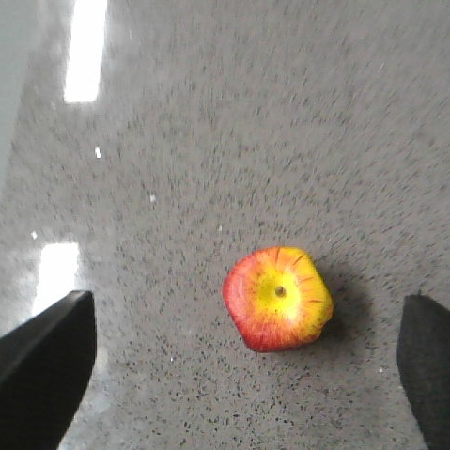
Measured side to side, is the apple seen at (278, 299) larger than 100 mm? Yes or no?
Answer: No.
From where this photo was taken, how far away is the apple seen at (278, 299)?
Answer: Approx. 0.273 m.
